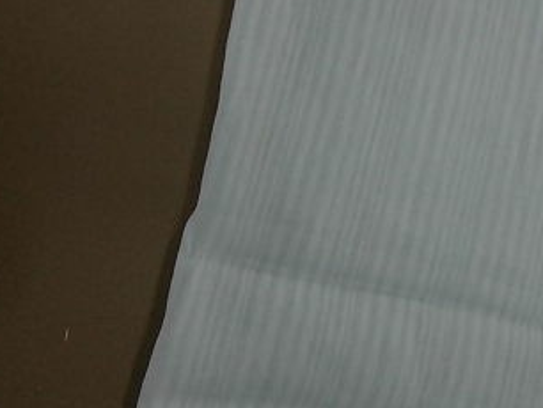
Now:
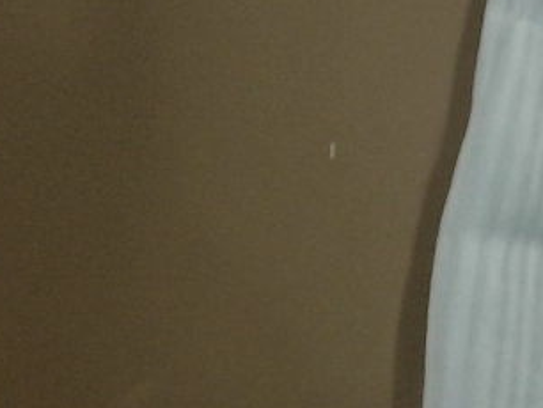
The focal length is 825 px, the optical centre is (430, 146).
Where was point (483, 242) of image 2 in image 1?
[164, 405]
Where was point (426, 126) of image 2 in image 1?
[133, 331]
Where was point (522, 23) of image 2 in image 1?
[200, 265]
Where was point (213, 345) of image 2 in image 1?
out of view
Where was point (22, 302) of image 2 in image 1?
out of view
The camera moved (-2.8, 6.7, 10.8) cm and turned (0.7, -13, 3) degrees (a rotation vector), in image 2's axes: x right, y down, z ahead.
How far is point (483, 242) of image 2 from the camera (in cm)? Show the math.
Same point in image 1: (164, 405)
Lens distortion: small
Without the rotation = (164, 405) rotated by (-0.7, 13, -3) degrees = (372, 413)
Parallax in y = 413 - 242 = 171 px
Pixels from centre = 413 - 146 = 267 px
Depth = (focal length · move down - pixels from centre · move ahead) / parallax = (825 · 6.7 - 267 · 10.8) / 171 = (5527.5 - 2883.6) / 171 = 2643.9 / 171 = 15.5 cm
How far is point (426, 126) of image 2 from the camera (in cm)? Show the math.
Same point in image 1: (133, 331)
Lens distortion: small
Without the rotation = (133, 331) rotated by (-0.7, 13, -3) degrees = (341, 342)
Parallax in y = 342 - 126 = 216 px
Pixels from centre = 342 - 146 = 196 px
Depth = (focal length · move down - pixels from centre · move ahead) / parallax = (825 · 6.7 - 196 · 10.8) / 216 = (5527.5 - 2116.8) / 216 = 3410.7 / 216 = 15.8 cm
